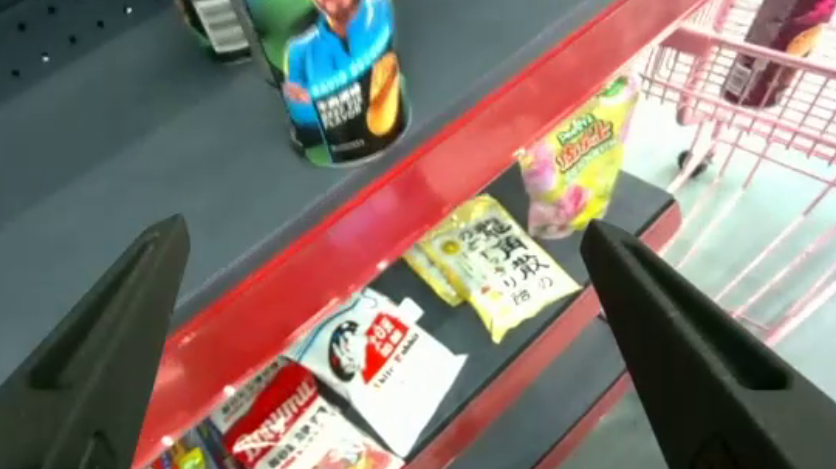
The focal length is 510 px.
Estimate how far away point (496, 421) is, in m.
0.964
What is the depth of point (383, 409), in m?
0.583
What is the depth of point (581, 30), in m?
0.281
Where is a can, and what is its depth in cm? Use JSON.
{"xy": [318, 11], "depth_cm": 19.2}
